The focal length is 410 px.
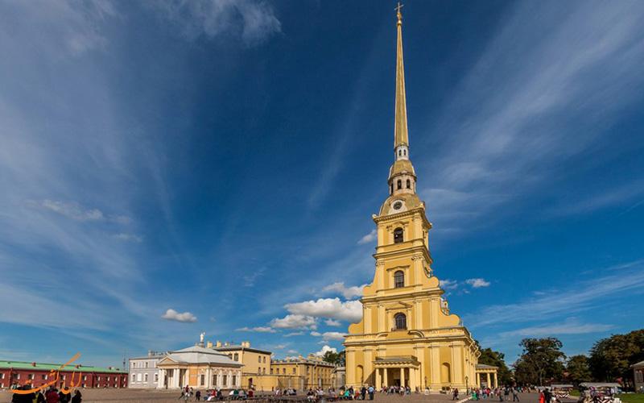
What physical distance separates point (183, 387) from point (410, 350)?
3094cm

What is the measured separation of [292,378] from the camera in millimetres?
65062

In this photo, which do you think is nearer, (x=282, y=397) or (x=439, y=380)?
(x=282, y=397)

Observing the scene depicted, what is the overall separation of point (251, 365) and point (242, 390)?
143 ft

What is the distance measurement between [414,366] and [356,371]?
802cm

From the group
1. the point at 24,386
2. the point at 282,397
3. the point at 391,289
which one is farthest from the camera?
the point at 391,289

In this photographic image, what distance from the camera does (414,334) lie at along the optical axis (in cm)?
4428

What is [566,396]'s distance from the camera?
41438 millimetres

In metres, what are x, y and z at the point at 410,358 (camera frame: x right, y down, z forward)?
(9.12, 16.20, 42.09)

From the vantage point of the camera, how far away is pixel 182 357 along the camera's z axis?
57.7 metres

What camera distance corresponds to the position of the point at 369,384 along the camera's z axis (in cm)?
4431

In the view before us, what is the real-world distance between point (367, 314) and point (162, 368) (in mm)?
29684

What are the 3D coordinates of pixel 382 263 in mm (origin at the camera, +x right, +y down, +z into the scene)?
(7455, 7554, 49906)

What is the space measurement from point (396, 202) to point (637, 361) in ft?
140

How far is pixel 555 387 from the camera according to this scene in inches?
2180

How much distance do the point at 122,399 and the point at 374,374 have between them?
2519 centimetres

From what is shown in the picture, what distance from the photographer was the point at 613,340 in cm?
6253

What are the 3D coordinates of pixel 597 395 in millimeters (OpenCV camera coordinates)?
(11763, 8260, 17359)

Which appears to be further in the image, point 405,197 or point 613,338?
point 613,338

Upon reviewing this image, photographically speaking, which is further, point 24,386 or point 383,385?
point 383,385

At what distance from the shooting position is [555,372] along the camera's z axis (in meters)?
74.8

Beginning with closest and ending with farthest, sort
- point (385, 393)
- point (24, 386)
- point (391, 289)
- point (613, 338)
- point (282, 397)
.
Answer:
point (24, 386) < point (282, 397) < point (385, 393) < point (391, 289) < point (613, 338)

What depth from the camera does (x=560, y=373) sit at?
75.6 m
